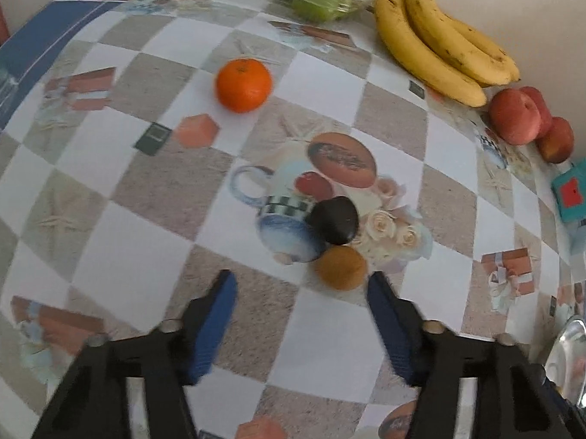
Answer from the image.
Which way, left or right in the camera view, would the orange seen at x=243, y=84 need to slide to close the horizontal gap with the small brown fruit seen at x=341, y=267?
Right

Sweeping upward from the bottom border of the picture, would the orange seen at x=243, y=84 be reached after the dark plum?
Yes

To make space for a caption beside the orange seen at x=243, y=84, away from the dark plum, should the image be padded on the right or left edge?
Left

